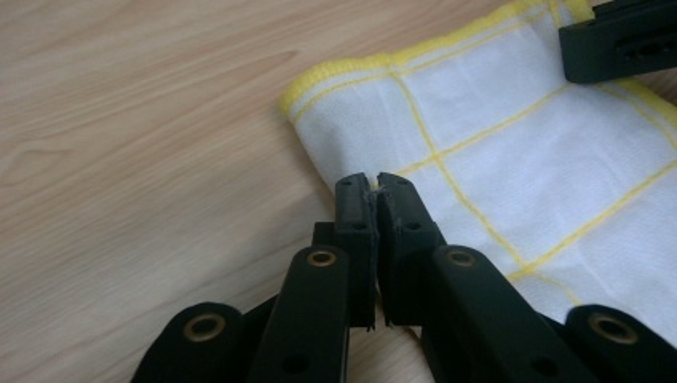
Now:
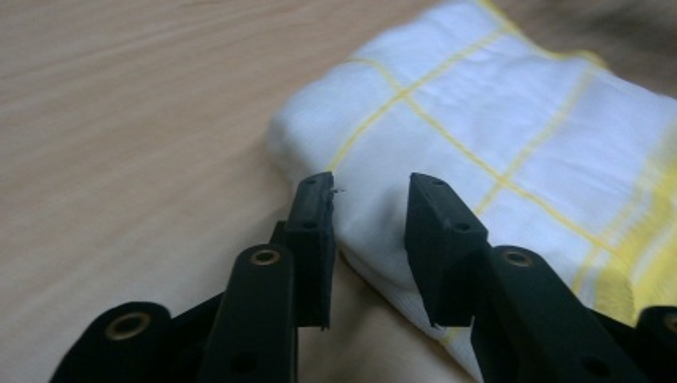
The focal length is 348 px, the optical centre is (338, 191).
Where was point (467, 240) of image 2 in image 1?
on the gripper
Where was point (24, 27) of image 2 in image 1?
[107, 227]
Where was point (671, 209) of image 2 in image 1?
out of view
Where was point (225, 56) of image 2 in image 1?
hidden
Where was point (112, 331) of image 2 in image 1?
on the gripper
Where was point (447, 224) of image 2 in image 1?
on the gripper
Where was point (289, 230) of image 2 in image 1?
on the gripper
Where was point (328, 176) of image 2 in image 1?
on the gripper
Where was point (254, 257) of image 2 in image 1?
on the gripper
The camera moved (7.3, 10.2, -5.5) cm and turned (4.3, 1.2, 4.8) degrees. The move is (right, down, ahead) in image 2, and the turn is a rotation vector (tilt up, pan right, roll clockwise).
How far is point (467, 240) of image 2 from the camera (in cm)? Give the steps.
In image 1: it moves with the camera, so can't triangulate
Depth ≈ 7.1 cm
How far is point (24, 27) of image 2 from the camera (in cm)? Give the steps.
In image 1: (107, 227)
Lens distortion: small
Without the rotation = (107, 227) rotated by (-4.3, -1.2, -4.8) degrees = (98, 274)
Disparity in y = 274 - 27 = 247 px
Pixels from centre = 274 - 191 = 83 px
Depth = (focal length · move down - pixels from centre · move ahead) / disparity = (348 · 10.2 - 83 · (-5.5)) / 247 = (3549.6 - (-456.5)) / 247 = 4006.1 / 247 = 16.2 cm
